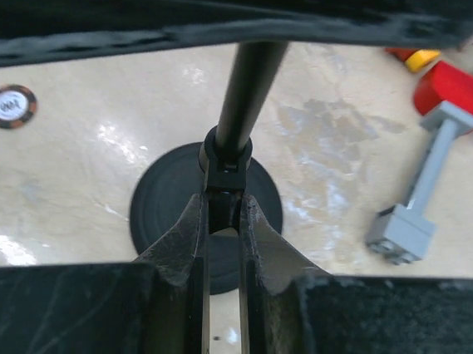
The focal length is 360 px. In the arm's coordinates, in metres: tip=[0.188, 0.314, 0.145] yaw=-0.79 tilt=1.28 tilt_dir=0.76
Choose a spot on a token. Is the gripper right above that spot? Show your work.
Token: pixel (12, 104)
Where the gripper would land: (224, 223)
Offset right in the picture ≈ -0.167 m
Offset up in the picture ≈ 0.129 m
Picture right, in the arm's axes = (cos(yaw), sin(yaw)) = (cos(-0.79), sin(-0.79)) = (0.704, -0.710)
Picture up, in the arm's axes = (-sin(yaw), cos(yaw)) = (0.710, 0.704)
Move = offset right * picture right + offset up * picture up = -0.167 * (0.704, -0.710) + 0.129 * (0.710, 0.704) = (-0.026, 0.209) m
New position = tip + move = (0.188, 0.314) + (-0.026, 0.209) = (0.162, 0.523) m
Length of the move = sqrt((-0.026)^2 + 0.209^2) = 0.211 m
Lined up (within 0.02 m)? 0.211 >= 0.02, so no
